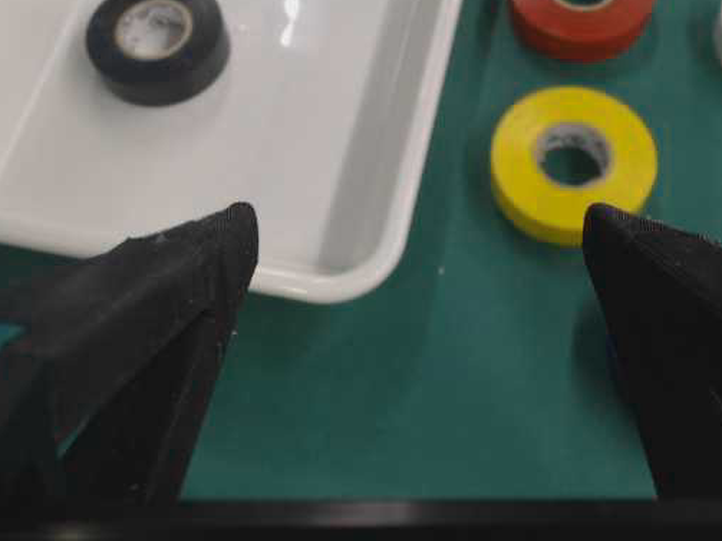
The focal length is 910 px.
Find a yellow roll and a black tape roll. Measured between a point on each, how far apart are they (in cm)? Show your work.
Yellow roll: pixel (557, 118), depth: about 42.3 cm
Black tape roll: pixel (158, 45), depth: about 45.5 cm
Offset in the image plane: about 19.7 cm
Depth offset = 45.5 - 42.3 = 3.2 cm
Total distance = sqrt(offset in the image plane^2 + depth offset^2) = sqrt(19.7^2 + 3.2^2) = 20.0 cm
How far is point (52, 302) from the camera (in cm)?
11.0
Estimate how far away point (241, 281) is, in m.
0.160
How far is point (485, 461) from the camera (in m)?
0.369
